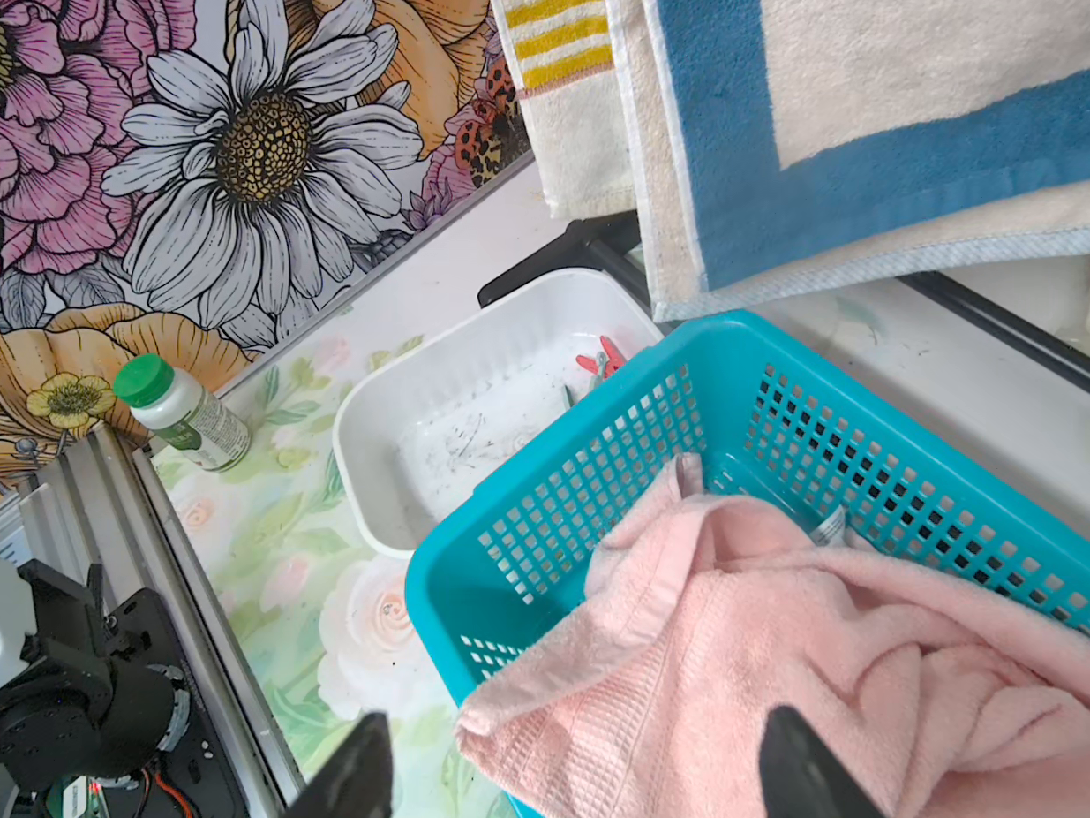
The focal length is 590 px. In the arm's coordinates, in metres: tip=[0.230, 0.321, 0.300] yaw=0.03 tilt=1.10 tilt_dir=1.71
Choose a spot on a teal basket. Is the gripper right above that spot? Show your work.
Teal basket: at (728, 390)
Spot straight below the gripper: (674, 814)
Offset right in the image: about 0.054 m
Offset up in the image: about 0.218 m
Image right, in the arm's axes = (cos(yaw), sin(yaw)) = (cos(0.03), sin(0.03)) = (1.000, 0.030)
Image up, in the arm's axes = (-sin(yaw), cos(yaw)) = (-0.030, 1.000)
Move = offset right * image right + offset up * image up = 0.054 * (1.000, 0.030) + 0.218 * (-0.030, 1.000) = (0.047, 0.220) m
New position = tip + move = (0.230, 0.321) + (0.047, 0.220) = (0.277, 0.541) m
Distance to move = sqrt(0.047^2 + 0.220^2) = 0.225 m
Lined up (within 0.02 m)? 0.225 >= 0.02, so no
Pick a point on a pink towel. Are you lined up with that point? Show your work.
Pink towel: at (1058, 781)
Spot straight below the gripper: (674, 814)
Offset right in the image: about 0.158 m
Offset up in the image: about 0.010 m
Image right, in the arm's axes = (cos(yaw), sin(yaw)) = (cos(0.03), sin(0.03)) = (1.000, 0.030)
Image up, in the arm's axes = (-sin(yaw), cos(yaw)) = (-0.030, 1.000)
Move = offset right * image right + offset up * image up = 0.158 * (1.000, 0.030) + 0.010 * (-0.030, 1.000) = (0.158, 0.015) m
New position = tip + move = (0.230, 0.321) + (0.158, 0.015) = (0.388, 0.336) m
Distance to move = sqrt(0.158^2 + 0.015^2) = 0.159 m
Lined up (within 0.02 m)? 0.159 >= 0.02, so no
